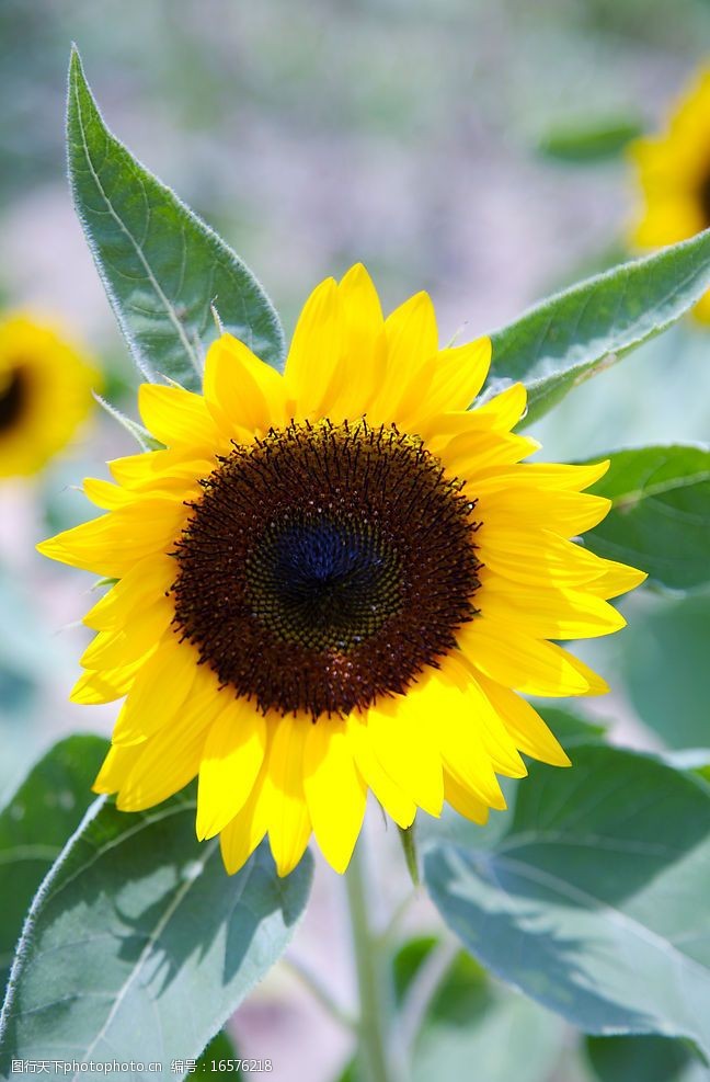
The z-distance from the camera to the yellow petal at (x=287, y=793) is 0.381 meters.
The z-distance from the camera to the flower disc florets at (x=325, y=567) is 0.414 meters.
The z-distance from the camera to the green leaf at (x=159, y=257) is 0.375 meters.
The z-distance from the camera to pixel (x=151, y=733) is 0.375 meters.
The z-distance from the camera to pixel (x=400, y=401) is 0.370 meters.
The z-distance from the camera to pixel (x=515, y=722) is 0.377 meters.
